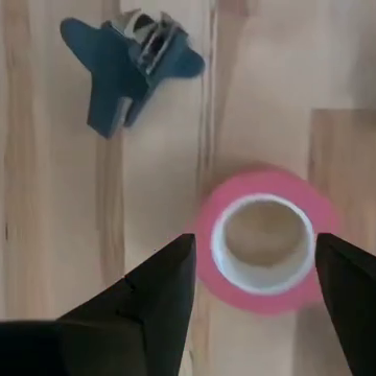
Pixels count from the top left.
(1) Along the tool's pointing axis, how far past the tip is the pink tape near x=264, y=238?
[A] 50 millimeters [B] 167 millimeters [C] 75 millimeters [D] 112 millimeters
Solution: [A] 50 millimeters
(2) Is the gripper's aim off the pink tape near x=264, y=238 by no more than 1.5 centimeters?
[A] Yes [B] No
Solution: [B] No
